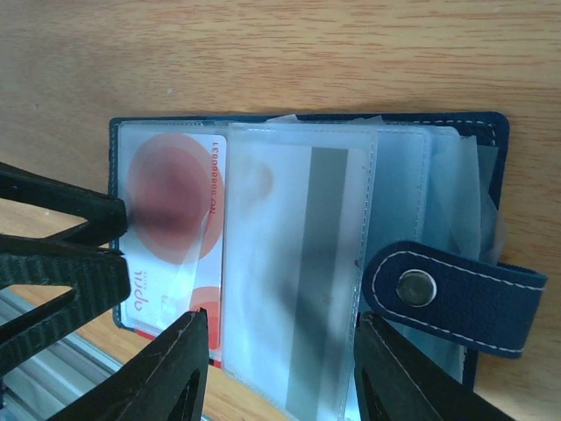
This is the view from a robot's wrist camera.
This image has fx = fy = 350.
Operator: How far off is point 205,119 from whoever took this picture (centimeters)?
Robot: 13.7cm.
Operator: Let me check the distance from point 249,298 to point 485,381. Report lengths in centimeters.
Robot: 7.7cm.
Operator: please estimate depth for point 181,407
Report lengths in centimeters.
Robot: 8.0cm.
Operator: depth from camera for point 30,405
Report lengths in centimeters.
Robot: 23.7cm.
